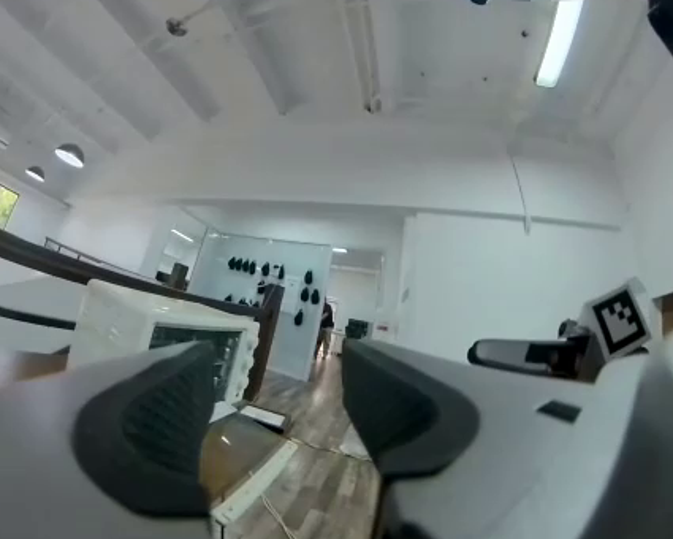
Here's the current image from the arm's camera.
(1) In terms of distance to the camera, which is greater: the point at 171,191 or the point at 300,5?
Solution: The farther one is the point at 171,191.
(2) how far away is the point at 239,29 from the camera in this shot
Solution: Looks like 1.51 m.
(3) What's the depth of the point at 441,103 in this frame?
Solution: 2.31 m from the camera.
